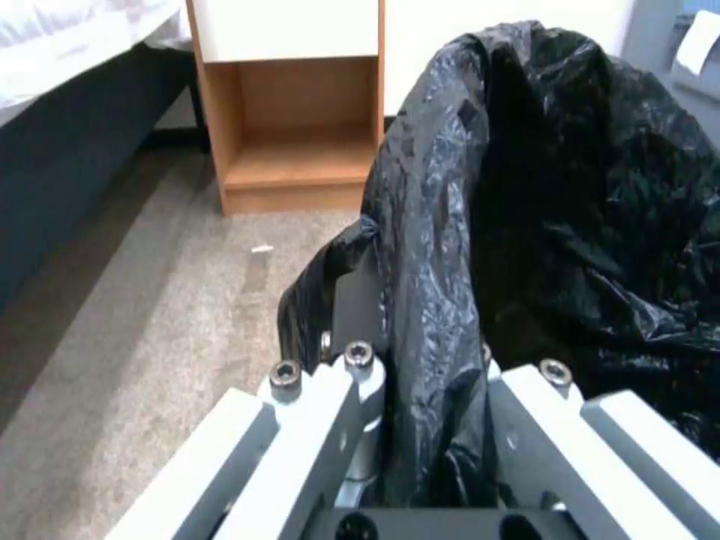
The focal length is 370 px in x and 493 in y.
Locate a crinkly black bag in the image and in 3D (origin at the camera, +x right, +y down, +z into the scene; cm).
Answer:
(570, 187), at (10.6, -3.0, 18.2)

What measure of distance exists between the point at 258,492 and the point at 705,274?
0.225 m

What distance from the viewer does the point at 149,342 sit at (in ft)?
2.113

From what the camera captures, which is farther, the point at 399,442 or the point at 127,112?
the point at 127,112

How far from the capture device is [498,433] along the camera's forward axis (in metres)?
0.086

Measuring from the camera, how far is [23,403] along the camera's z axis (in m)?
0.556

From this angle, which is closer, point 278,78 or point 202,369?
point 202,369

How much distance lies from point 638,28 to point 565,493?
1.467 meters

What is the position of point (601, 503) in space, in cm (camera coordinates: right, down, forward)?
(3.9, 2.8, 5.8)

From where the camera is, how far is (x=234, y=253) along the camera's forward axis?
823 millimetres

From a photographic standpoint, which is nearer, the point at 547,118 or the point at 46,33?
the point at 547,118

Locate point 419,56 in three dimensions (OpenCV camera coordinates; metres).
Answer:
(0.192, -0.501, 1.153)

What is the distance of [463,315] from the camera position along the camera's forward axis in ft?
0.295

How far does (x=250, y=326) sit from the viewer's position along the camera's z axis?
688mm

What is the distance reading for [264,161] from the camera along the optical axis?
0.960 metres

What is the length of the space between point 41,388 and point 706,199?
31.45 inches

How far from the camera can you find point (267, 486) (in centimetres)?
6.4

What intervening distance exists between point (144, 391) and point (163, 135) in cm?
83.0
